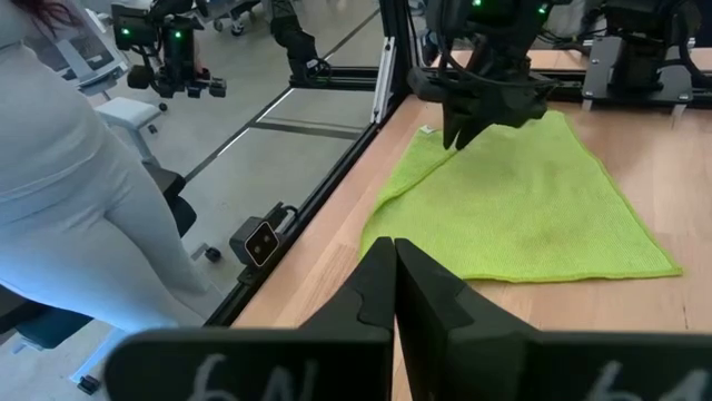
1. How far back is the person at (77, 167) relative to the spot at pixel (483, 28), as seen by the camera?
258 millimetres.
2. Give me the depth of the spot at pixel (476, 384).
48 millimetres.
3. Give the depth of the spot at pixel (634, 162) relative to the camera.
447 millimetres.
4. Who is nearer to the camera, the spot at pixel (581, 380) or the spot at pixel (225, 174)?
The spot at pixel (581, 380).
